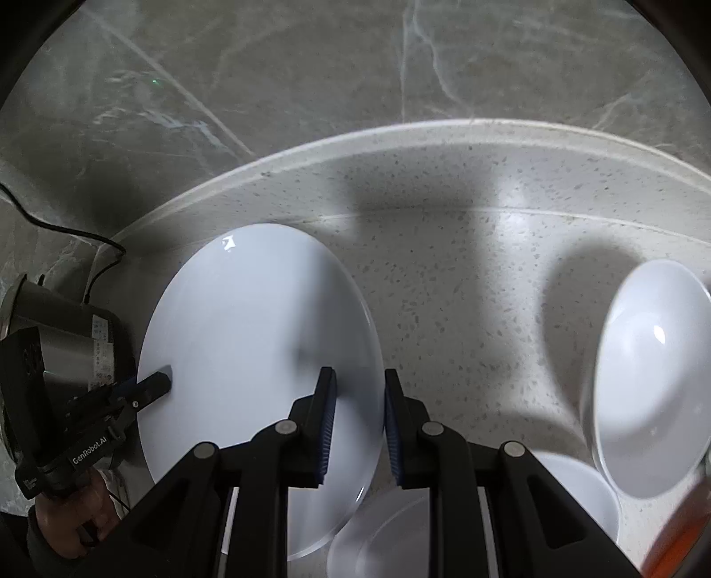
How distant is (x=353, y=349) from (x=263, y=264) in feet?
0.276

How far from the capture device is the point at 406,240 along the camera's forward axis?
16.0cm

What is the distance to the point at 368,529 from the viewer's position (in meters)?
0.119

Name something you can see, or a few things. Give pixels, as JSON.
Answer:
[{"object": "white bowl", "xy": [653, 391]}, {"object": "marble wall", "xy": [356, 67]}, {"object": "steel appliance", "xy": [58, 351]}]

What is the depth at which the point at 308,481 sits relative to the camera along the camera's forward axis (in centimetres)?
6.5

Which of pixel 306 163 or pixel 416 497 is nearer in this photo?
pixel 416 497

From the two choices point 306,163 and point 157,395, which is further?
point 157,395

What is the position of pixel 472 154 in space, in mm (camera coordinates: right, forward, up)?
(58, 112, 76)

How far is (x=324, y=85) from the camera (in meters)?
0.095

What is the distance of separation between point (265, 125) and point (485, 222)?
5.49 inches

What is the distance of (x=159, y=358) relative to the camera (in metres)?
0.185

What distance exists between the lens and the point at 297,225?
0.195m

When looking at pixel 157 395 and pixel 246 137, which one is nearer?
pixel 246 137

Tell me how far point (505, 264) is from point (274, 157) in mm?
148

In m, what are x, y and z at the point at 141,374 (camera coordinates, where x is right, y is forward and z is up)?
(-0.182, 0.172, -0.057)

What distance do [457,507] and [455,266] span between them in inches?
4.88

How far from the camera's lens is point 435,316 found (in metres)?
0.142

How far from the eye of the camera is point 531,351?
118 mm
